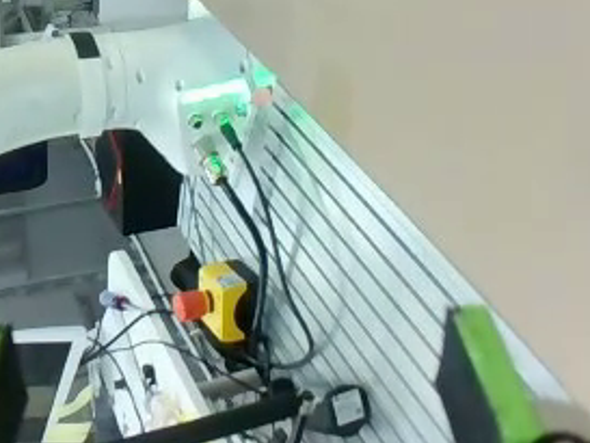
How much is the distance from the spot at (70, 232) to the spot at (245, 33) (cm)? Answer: 369.1
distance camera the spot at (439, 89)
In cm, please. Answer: 38.9
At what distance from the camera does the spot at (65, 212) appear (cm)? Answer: 410.6
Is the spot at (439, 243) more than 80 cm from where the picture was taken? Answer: No
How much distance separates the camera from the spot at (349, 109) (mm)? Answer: 464
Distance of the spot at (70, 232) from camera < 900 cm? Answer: Yes
